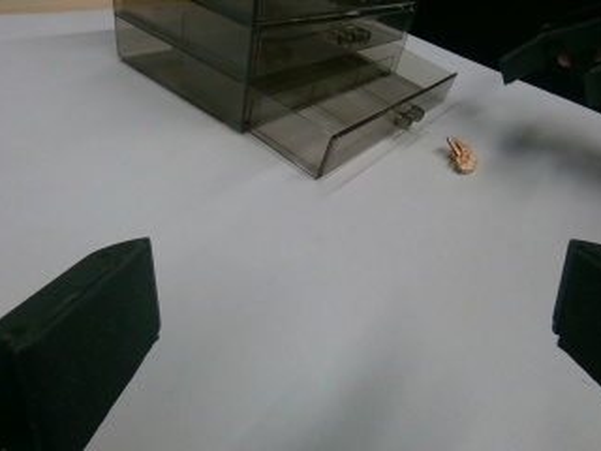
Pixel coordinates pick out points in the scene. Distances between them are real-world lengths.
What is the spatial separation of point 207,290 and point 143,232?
0.045m

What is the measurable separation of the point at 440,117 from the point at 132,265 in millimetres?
347

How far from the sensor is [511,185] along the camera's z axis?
0.306m

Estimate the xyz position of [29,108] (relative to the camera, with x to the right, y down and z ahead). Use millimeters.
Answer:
(-161, -70, 248)

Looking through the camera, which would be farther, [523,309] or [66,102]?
[66,102]

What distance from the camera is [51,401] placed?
63 mm

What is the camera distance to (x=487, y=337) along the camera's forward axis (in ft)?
0.627

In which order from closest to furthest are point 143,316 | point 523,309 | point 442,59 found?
point 143,316
point 523,309
point 442,59

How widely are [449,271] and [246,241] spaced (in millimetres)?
111

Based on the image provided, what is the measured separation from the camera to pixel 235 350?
0.161 meters

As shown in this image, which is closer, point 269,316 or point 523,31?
point 269,316

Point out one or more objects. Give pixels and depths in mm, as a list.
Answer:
- clip (462, 156): 308 mm
- box (297, 72): 292 mm

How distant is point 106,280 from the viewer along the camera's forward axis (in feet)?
0.248

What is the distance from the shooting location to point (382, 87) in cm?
39.1

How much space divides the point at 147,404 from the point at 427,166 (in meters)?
0.240

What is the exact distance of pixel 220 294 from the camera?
179mm

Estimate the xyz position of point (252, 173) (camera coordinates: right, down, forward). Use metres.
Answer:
(-0.028, -0.031, 0.248)

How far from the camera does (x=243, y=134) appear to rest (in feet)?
0.910
